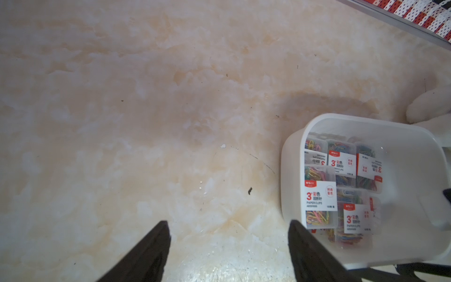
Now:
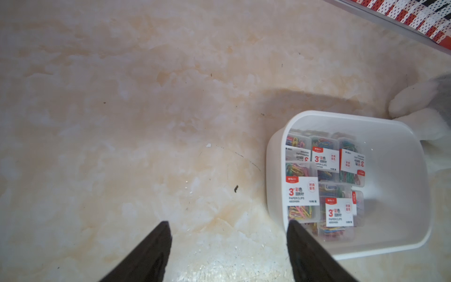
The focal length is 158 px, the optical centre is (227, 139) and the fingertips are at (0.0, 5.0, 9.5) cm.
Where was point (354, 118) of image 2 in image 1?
[373, 122]
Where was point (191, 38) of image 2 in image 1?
[207, 38]
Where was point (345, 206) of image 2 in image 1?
[363, 213]
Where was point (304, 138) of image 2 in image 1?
[320, 141]
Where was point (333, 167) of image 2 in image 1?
[350, 172]
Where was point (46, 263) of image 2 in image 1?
[63, 258]
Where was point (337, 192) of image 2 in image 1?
[355, 197]
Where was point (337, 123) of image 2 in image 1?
[355, 127]
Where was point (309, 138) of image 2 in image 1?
[326, 141]
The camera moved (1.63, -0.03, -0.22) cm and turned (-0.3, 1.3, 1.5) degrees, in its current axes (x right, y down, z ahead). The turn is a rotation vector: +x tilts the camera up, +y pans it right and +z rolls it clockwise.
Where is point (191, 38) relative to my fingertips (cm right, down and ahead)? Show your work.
Match in image 1: (207, 38)
Lens distortion: small
Without the rotation = (207, 38) rotated by (0.3, -1.3, -1.5) degrees = (201, 37)
Disparity in x = 201 − 191 = 10 px
Pixels from centre = 201 − 227 = -26 px
Depth = (focal length × move right − pixels from centre × move ahead) ÷ disparity = (158 × 1.63 − (-26) × (-0.22)) ÷ 10 = (257.54 − 5.72) ÷ 10 = 251.82 ÷ 10 = 25.2 cm
Right of the camera ≈ -5.8 cm
Down from the camera ≈ -15.1 cm
From the fingertips = (right, down, depth) − fingertips = (-5.8, -15.1, 25.2) − (0.0, 5.0, 9.5) = (-5.8, -20.1, 15.7) cm
Is that point where the fingertips would close? no
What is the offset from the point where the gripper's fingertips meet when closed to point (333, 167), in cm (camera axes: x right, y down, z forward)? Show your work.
Match in image 1: (350, 172)
Lens distortion: small
Without the rotation = (350, 172) rotated by (0.3, -1.3, -1.5) degrees = (345, 167)
Disparity in x = 345 − 333 = 12 px
Pixels from centre = 345 − 227 = 118 px
Depth = (focal length × move right − pixels from centre × move ahead) ÷ disparity = (158 × 1.63 − 118 × (-0.22)) ÷ 12 = (257.54 − (-25.96)) ÷ 12 = 283.5 ÷ 12 = 23.6 cm
Right of the camera ≈ 15.8 cm
Down from the camera ≈ 3.9 cm
From the fingertips = (right, down, depth) − fingertips = (15.8, 3.9, 23.6) − (0.0, 5.0, 9.5) = (15.8, -1.1, 14.1) cm
Is that point where the fingertips would close? no
